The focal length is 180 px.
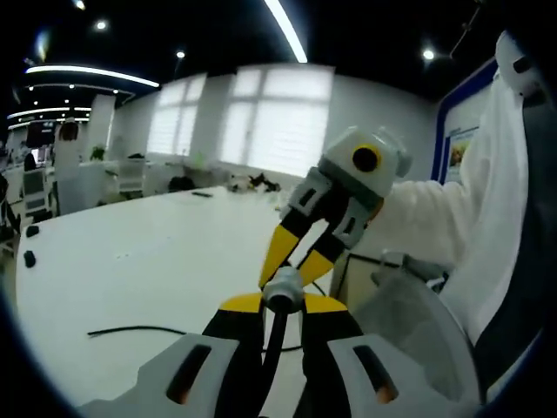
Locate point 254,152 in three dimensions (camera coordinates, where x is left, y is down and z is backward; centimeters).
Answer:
(38.4, -84.2, -260.0)

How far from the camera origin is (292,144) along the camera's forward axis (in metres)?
2.423

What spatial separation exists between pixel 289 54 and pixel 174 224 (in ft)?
9.153

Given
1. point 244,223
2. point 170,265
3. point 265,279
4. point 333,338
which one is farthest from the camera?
point 244,223

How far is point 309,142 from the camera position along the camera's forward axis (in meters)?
2.350

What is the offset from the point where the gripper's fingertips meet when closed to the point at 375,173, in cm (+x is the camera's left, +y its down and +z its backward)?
(-8.4, -9.2, -3.6)

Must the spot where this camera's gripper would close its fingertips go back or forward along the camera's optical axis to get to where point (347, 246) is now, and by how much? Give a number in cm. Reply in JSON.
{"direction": "forward", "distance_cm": 3.4}

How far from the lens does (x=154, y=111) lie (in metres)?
3.056

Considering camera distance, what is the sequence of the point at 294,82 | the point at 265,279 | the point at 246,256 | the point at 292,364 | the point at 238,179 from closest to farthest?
the point at 265,279 → the point at 292,364 → the point at 246,256 → the point at 238,179 → the point at 294,82

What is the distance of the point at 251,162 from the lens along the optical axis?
264.9 cm

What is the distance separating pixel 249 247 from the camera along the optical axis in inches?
27.77

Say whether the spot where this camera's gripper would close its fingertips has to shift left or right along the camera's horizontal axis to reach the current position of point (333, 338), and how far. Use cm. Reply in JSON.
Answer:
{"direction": "right", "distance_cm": 1.7}

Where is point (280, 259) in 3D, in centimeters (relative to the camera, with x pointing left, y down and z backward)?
(0.0, 3.7, -13.3)

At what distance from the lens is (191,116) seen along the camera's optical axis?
109.94 inches

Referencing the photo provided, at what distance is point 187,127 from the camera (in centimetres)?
286.2

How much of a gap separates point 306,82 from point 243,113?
3.523 ft

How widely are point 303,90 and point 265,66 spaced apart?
79.4 centimetres

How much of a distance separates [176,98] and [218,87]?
1.113 metres

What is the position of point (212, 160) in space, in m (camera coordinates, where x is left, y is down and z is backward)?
(1.121, -0.816, -2.822)

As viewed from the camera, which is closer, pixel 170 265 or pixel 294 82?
pixel 170 265

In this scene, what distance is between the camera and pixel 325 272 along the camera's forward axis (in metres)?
0.132

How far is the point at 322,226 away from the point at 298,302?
3.582 feet

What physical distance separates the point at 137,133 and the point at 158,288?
16.154 ft

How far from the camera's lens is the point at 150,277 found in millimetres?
389

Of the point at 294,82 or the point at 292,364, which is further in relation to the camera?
the point at 294,82

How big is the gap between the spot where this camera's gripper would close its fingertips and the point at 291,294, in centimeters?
3.0

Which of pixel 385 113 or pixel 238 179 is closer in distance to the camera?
pixel 238 179
